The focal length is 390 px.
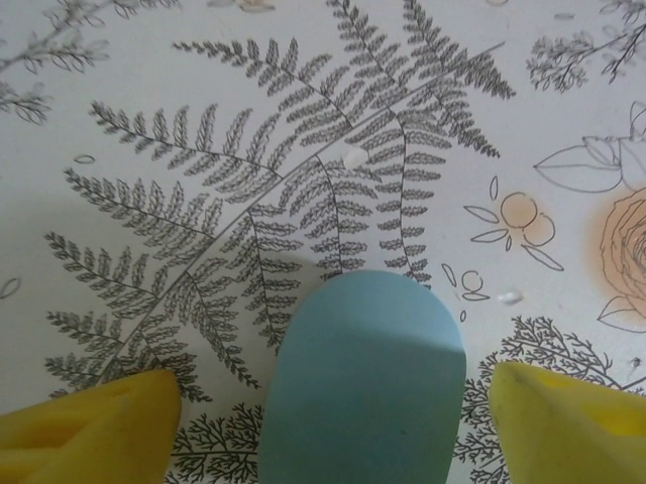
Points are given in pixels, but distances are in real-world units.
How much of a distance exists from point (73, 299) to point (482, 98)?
127 mm

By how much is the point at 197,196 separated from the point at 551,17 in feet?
0.387

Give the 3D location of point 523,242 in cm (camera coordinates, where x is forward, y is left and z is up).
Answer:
(11.0, -5.6, 0.0)

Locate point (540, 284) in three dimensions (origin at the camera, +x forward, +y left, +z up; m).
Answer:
(0.109, -0.060, -0.012)

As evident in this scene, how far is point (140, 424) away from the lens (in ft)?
0.269

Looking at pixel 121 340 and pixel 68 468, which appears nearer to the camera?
pixel 68 468

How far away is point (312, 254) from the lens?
10.7cm

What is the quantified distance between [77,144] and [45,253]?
0.031 metres

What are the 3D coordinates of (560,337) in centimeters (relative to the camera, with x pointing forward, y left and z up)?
(10.8, -6.5, -2.6)

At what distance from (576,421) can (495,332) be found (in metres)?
0.041

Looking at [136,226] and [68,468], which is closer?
[68,468]

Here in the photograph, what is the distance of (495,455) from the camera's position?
0.342ft

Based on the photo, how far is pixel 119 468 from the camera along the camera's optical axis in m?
0.074

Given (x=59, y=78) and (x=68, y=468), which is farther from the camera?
(x=59, y=78)

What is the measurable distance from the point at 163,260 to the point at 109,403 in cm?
3.9

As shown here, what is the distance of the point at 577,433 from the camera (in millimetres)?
66

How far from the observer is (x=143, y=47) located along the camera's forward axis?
111 mm

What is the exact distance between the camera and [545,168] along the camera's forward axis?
113 mm

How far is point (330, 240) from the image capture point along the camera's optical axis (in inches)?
4.25

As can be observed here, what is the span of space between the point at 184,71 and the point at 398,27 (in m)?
0.064

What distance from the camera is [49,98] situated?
0.357 ft
